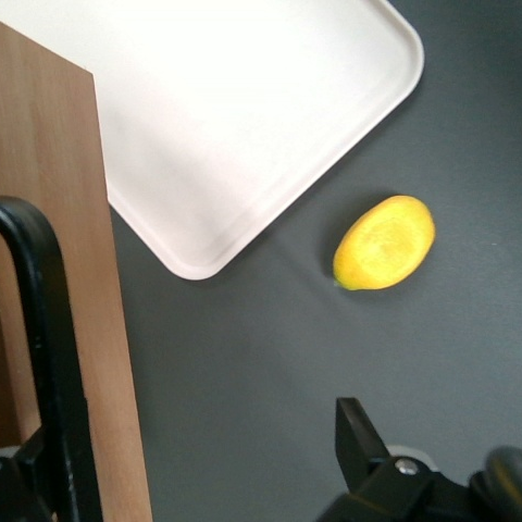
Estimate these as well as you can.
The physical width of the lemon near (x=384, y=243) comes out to 6 centimetres.
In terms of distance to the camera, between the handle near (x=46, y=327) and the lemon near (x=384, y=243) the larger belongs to the lemon.
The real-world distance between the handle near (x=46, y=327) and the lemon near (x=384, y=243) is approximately 26 centimetres.
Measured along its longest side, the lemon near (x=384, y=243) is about 9 centimetres.
